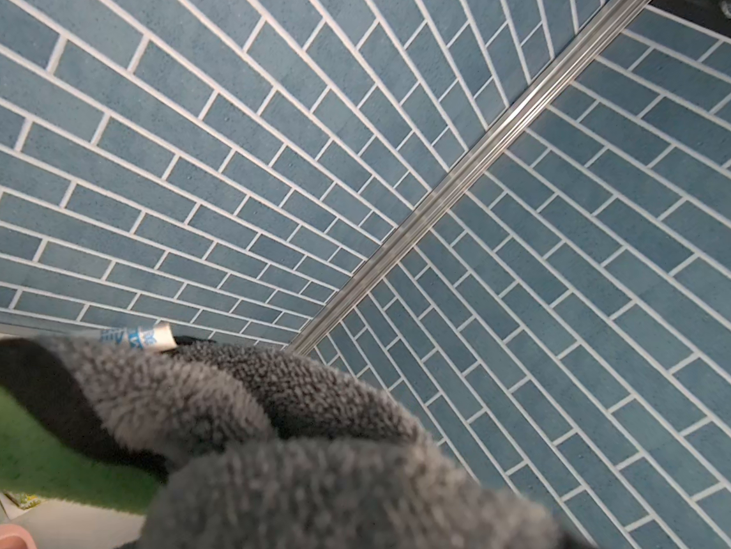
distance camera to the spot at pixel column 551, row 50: 80.2 centimetres
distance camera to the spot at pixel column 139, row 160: 47.3 centimetres
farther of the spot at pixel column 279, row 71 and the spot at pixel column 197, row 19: The spot at pixel column 279, row 71
